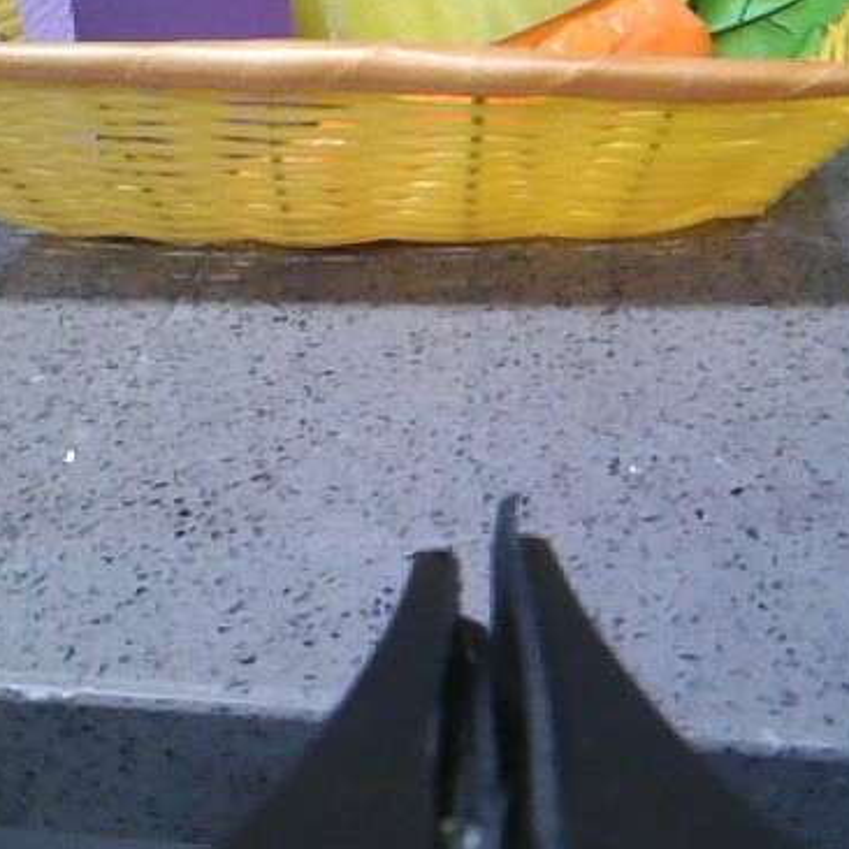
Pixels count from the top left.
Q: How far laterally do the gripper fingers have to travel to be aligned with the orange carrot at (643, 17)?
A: 1.8 inches right
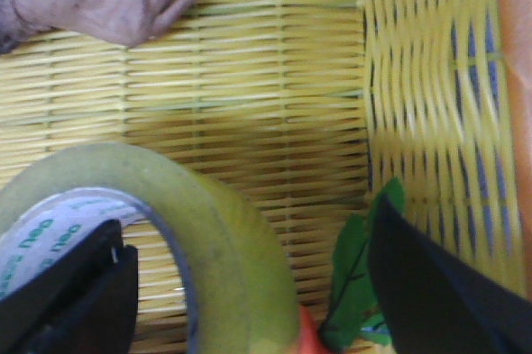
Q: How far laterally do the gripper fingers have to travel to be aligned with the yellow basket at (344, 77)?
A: 1.7 inches right
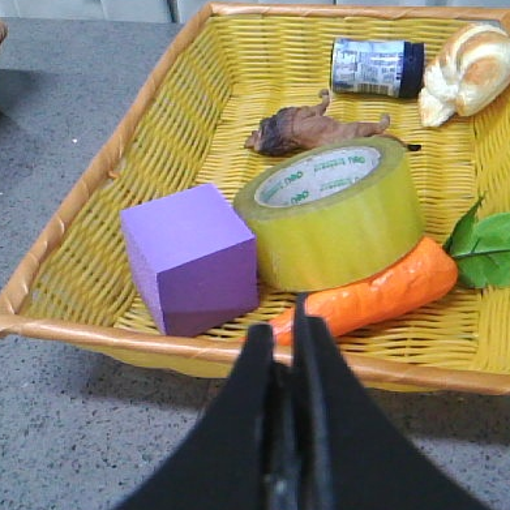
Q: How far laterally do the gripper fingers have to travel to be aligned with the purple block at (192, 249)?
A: 1.9 inches left
